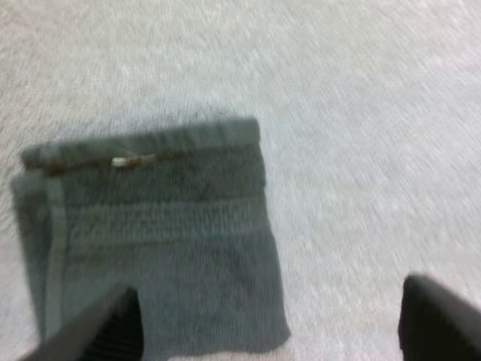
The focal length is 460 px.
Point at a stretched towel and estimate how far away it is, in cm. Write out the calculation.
Position in the image: (159, 212)
Opposite edges: (28, 265), (270, 232)
Size in pixels = sqrt((270 - 28)**2 + (265 - 232)**2) = 244 px
True size ~ 14.8 cm
Distance from the camera = focal length * true size / size in pixels = 460 * 14.8 / 244 = 27.9 cm
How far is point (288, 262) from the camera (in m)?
0.30
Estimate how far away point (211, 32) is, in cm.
28.6
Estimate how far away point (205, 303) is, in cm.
27.3
